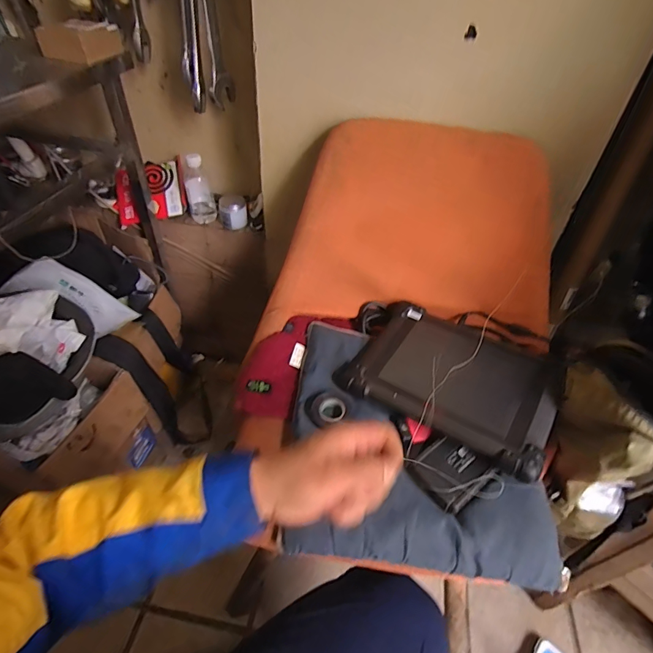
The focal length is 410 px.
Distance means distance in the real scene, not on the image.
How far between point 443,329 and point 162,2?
2.612 ft

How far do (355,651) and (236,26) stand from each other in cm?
103.3

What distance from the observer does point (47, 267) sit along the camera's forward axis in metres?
0.682

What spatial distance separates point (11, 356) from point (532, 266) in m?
0.809

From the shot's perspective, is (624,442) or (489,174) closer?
(624,442)

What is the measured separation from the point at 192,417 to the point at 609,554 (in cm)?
97.5

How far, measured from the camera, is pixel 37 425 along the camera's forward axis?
713 millimetres

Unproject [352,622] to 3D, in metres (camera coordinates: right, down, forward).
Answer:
(0.033, 0.375, 0.520)

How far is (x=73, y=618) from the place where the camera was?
34.6cm

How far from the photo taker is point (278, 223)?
90.2cm

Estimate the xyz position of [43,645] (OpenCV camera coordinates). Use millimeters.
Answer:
(-235, 265, 341)

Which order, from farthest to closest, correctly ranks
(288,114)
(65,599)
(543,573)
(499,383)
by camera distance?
(288,114), (499,383), (543,573), (65,599)

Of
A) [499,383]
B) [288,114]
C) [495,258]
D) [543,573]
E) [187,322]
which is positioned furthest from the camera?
[187,322]

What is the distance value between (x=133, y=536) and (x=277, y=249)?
0.699 m

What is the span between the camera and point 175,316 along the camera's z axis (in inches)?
41.02

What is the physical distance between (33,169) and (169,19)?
1.821ft

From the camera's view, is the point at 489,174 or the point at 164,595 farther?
the point at 164,595

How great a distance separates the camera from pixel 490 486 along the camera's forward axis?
55.7 cm

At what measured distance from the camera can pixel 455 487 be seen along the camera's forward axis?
0.543 metres

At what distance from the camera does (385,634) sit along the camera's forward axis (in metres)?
0.521

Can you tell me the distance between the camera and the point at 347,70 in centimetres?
75.2

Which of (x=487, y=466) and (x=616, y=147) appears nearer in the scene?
(x=487, y=466)

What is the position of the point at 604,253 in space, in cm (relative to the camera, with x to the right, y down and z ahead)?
(60.6, -15.8, 89.5)
